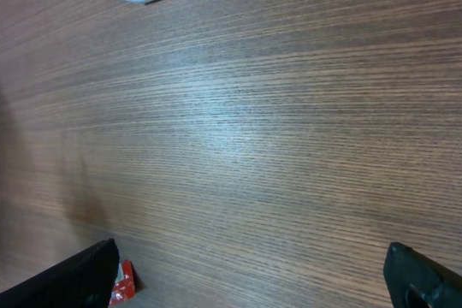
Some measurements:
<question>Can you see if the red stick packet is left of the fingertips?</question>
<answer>yes</answer>
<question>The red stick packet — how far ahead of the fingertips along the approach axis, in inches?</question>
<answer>4.3 inches</answer>
